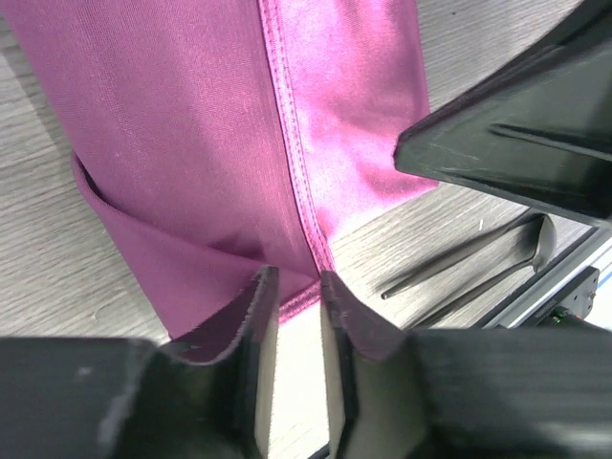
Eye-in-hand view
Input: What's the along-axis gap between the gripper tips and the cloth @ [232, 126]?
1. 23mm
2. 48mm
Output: 2. 48mm
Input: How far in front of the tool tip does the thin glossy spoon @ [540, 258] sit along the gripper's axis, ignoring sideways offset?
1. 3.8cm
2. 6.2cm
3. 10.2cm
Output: 3. 10.2cm
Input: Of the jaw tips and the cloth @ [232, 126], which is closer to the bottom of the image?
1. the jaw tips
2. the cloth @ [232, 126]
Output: 1. the jaw tips
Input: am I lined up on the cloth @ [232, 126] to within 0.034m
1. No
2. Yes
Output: 1. No
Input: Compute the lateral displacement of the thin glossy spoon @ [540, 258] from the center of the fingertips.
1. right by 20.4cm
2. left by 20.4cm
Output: 1. right by 20.4cm
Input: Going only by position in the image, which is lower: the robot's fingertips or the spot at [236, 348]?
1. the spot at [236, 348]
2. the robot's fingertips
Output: 1. the spot at [236, 348]
